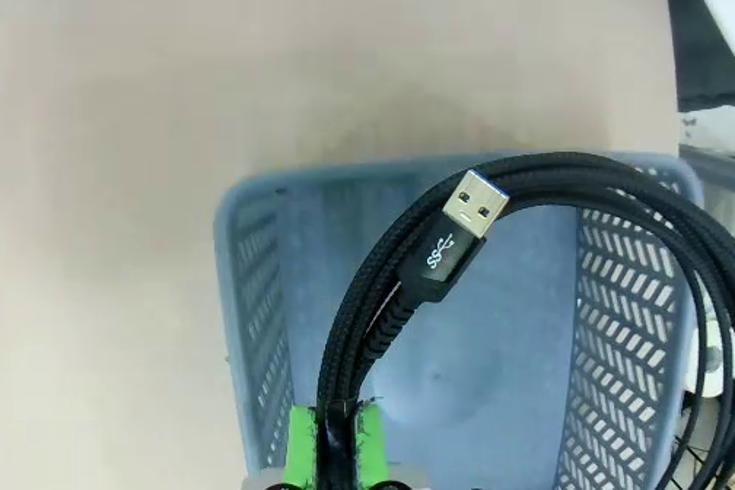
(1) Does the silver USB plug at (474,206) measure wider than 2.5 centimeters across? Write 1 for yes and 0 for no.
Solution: 0
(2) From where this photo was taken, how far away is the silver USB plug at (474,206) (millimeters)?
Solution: About 116 millimeters.
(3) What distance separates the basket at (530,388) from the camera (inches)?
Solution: About 14.2 inches.
